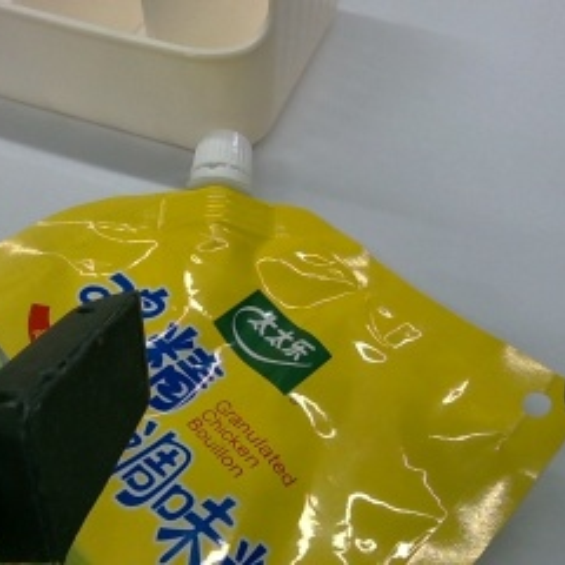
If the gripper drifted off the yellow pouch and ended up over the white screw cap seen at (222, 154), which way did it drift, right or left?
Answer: left
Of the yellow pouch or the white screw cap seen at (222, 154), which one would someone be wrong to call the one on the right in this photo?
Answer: the white screw cap
